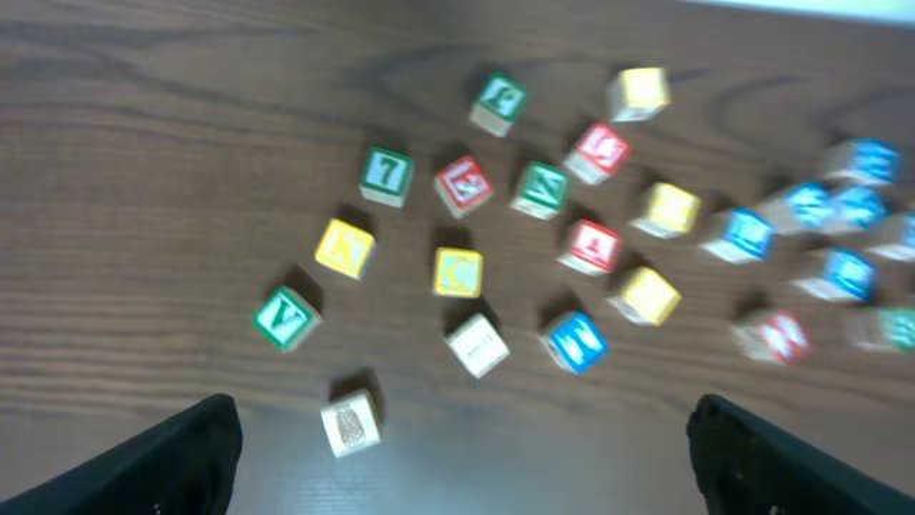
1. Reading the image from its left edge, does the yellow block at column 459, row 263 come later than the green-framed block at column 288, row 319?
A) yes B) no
A
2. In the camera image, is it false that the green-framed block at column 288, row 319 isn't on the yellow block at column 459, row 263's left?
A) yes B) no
A
